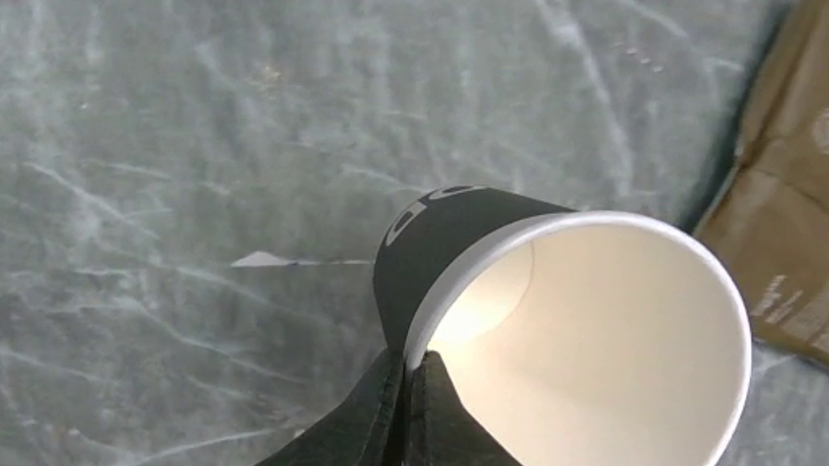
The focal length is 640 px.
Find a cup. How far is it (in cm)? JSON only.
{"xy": [588, 330], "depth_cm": 19.2}
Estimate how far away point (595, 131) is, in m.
0.33
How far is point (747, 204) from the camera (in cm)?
35.4
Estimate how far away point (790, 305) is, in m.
0.39
